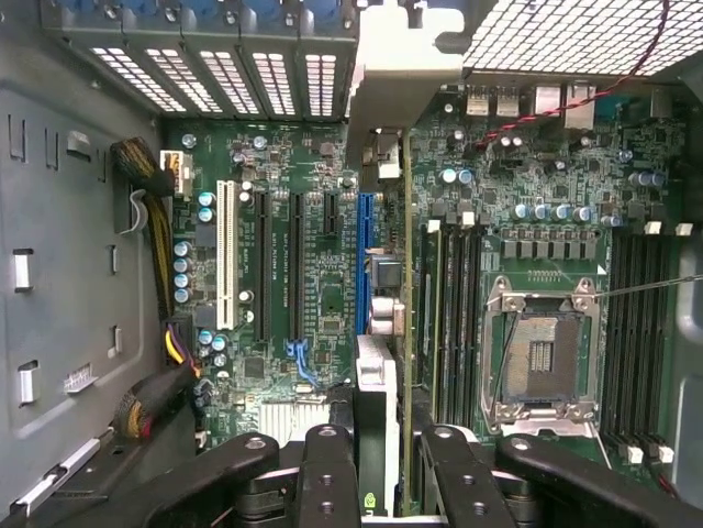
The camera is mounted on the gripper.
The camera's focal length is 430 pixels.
Prompt: If I'm looking through this camera, how far away is the spot at pixel (x=513, y=59)? Measure in centimeters. Digits only.
Response: 21

Prompt: what is the distance from camera to the spot at pixel (x=243, y=120) minus the distance to the spot at pixel (x=107, y=65)
Measure in centimeters. Digits only.
Response: 8

Prompt: Please give distance of the spot at pixel (x=185, y=496) from the spot at pixel (x=513, y=59). Measure in centimeters. Digits only.
Response: 23

